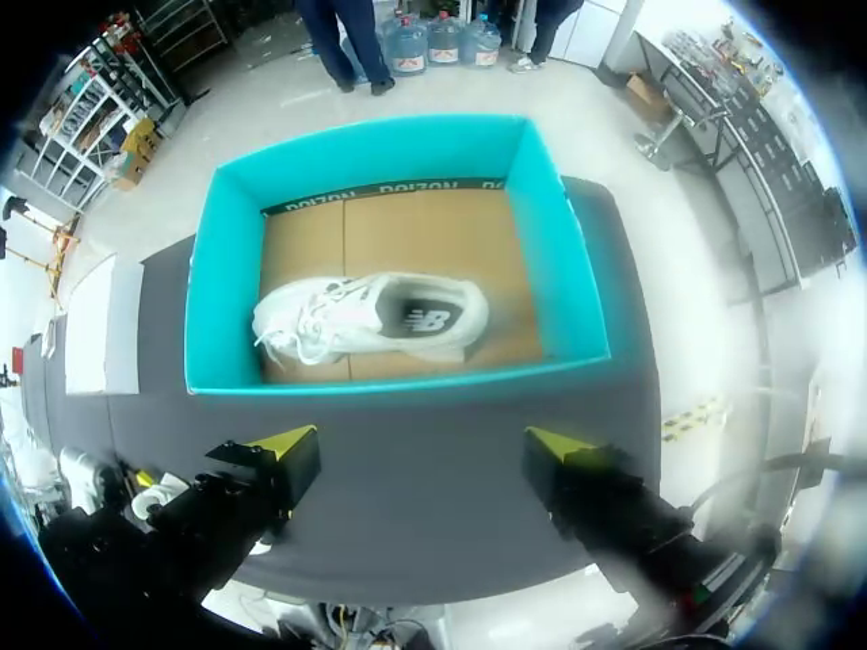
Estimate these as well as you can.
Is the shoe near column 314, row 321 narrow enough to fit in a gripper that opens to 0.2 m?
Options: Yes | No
Yes
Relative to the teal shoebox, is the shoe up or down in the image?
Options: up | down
down
